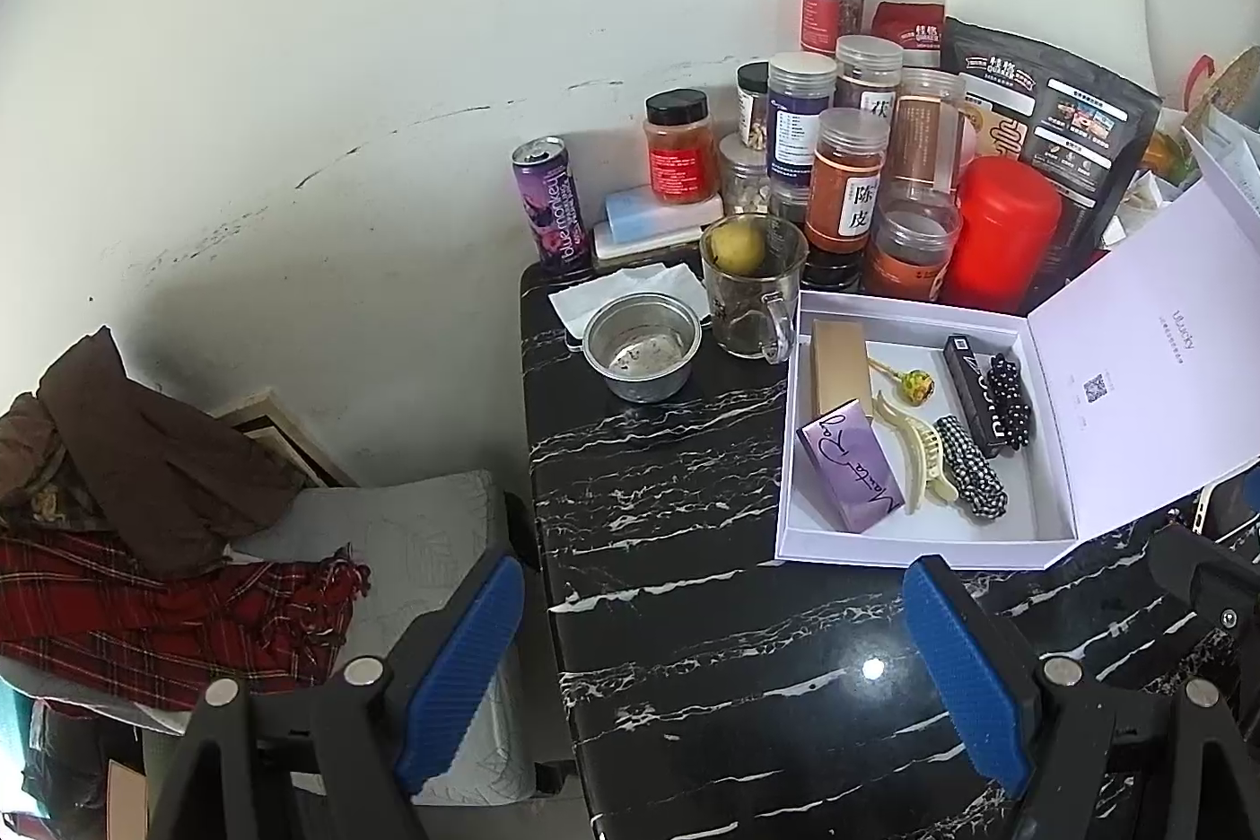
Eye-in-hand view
> Where along the depth axis is the red canister @ (1011, 205), counting from the camera (inches)? Round it.
16
> Tell me how long the purple card @ (842, 444) is, end to end. Answer in inches. Round it.
3
> What is the direct line distance between the purple card @ (842, 444) and the red canister @ (1011, 205) (inches)? Round it.
10
> At what distance from the camera does the purple card @ (842, 444) appear (inches)? Round it.
15
